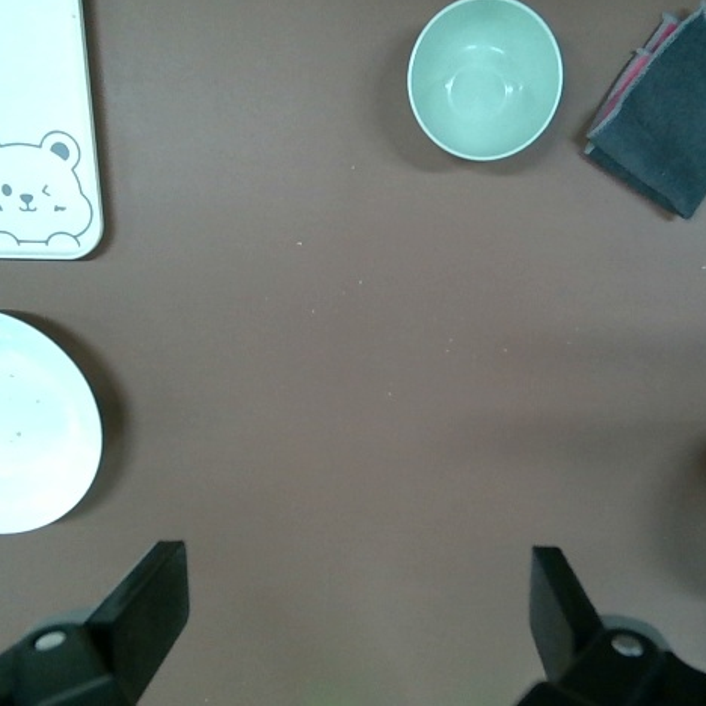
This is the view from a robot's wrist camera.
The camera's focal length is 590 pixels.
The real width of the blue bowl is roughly 122mm.
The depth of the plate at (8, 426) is 573mm.
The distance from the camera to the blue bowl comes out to 486mm.
